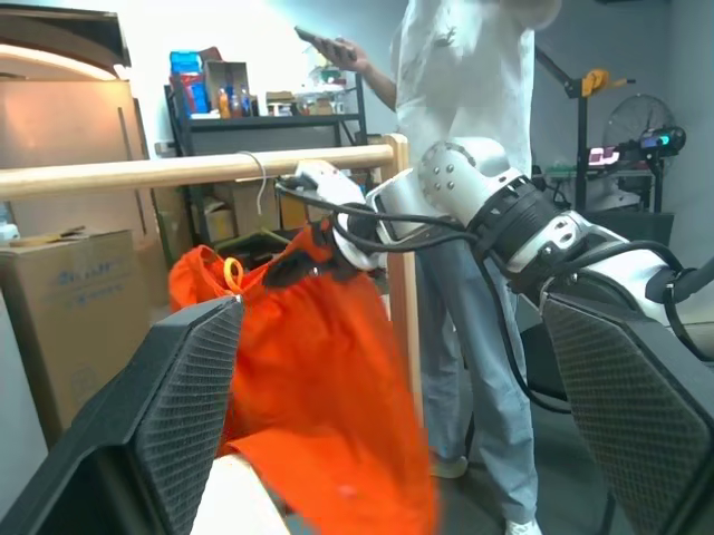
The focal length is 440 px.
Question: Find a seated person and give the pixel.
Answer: Seated person not found.

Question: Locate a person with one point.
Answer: column 469, row 100

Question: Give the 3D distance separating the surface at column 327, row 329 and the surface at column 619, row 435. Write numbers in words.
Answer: Forty-two centimetres.

